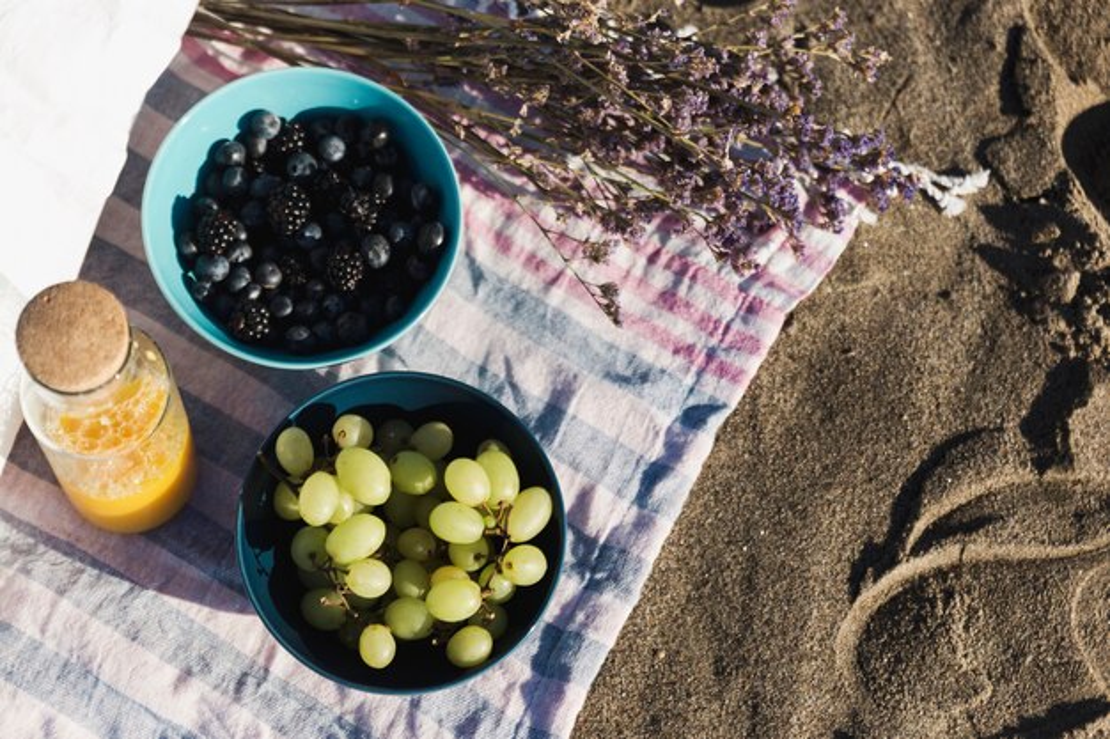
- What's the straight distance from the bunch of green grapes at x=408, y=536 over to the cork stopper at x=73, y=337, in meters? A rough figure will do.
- roughly 0.18 meters
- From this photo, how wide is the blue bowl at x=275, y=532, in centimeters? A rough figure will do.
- Probably around 15 centimeters.
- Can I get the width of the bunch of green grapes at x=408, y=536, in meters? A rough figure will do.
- Probably around 0.12 meters.
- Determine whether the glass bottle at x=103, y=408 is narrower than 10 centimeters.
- Yes
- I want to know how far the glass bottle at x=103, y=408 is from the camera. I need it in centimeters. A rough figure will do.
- I'd say 73 centimeters.
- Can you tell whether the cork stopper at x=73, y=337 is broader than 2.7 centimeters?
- Yes
